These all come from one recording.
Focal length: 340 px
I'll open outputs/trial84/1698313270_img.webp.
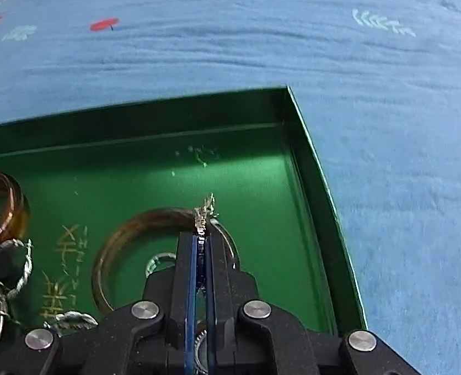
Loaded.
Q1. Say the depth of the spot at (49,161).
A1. about 23.4 cm

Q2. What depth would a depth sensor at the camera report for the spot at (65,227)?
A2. about 19.5 cm

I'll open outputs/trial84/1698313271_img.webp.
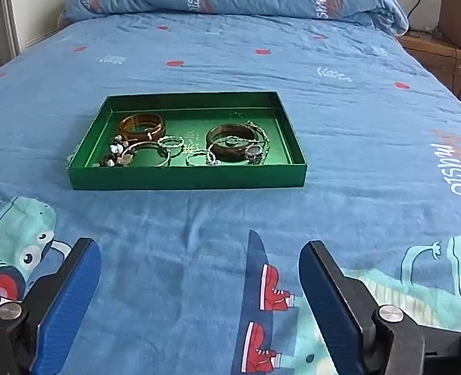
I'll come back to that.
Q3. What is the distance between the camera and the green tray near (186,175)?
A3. about 40.4 cm

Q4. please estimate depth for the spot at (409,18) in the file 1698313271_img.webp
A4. about 164.5 cm

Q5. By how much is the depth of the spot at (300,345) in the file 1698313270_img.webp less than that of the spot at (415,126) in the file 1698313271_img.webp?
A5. 50.1 cm

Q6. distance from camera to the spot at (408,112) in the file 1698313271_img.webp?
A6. about 61.2 cm

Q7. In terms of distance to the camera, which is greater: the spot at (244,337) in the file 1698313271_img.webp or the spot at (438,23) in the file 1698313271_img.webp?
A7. the spot at (438,23) in the file 1698313271_img.webp

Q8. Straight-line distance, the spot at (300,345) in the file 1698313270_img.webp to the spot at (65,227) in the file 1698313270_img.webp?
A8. about 17.4 cm

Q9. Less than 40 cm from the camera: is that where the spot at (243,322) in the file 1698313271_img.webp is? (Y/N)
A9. Y

